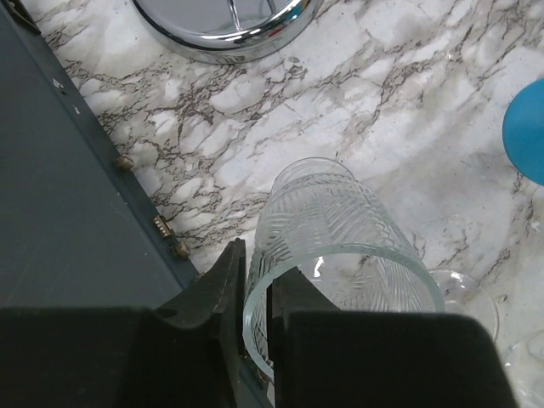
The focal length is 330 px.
checking depth order, the point at (x=135, y=26) or the point at (x=14, y=187) nearer the camera? The point at (x=14, y=187).
between the point at (x=186, y=300) and the point at (x=102, y=139) which is further from camera The point at (x=102, y=139).
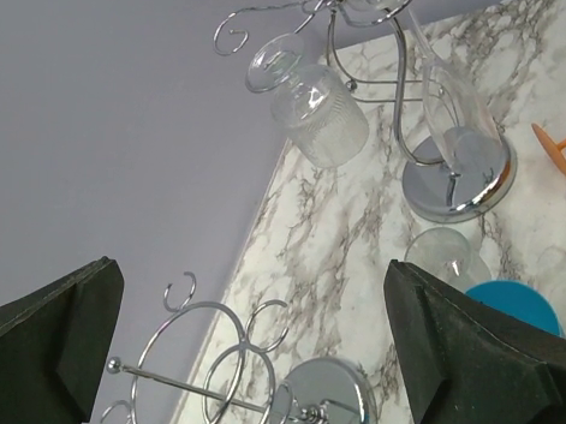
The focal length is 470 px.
checking depth order, the point at (x=530, y=366) or the point at (x=27, y=342) nearer the camera? The point at (x=530, y=366).
between the point at (x=36, y=280) and the point at (x=361, y=191) which is further from camera The point at (x=361, y=191).
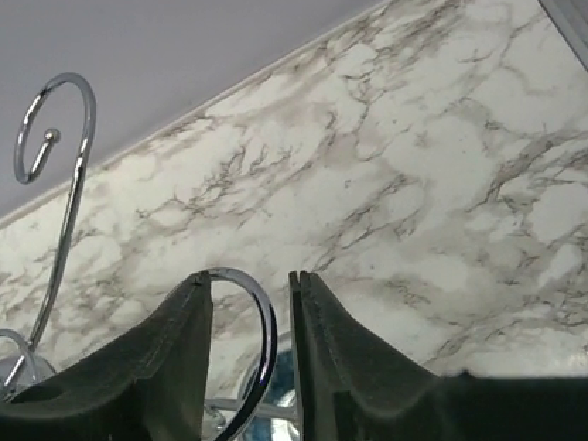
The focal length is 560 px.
checking depth order, the point at (x=214, y=184) or the point at (x=494, y=116) nearer the camera? The point at (x=494, y=116).
between the point at (x=348, y=280) and the point at (x=575, y=303) which is further from camera The point at (x=348, y=280).
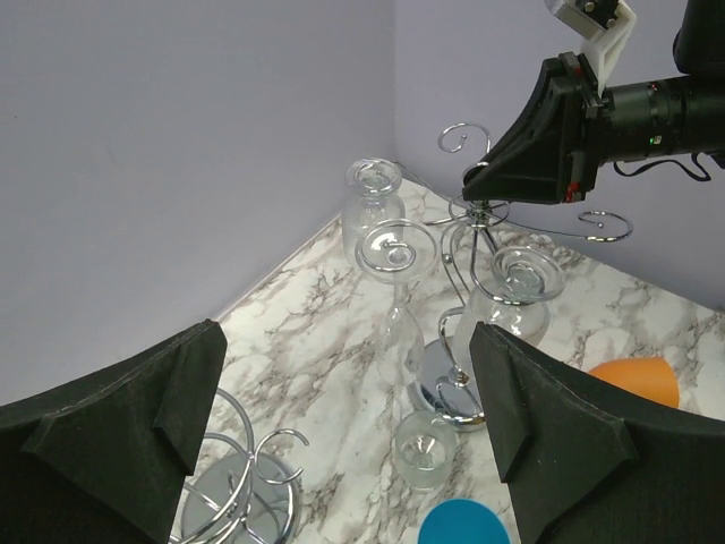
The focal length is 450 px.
checking depth order, the point at (x=284, y=526) or the point at (x=536, y=382) nearer the camera? The point at (x=536, y=382).
between the point at (x=448, y=197) and the point at (x=562, y=322) which is further from camera The point at (x=448, y=197).
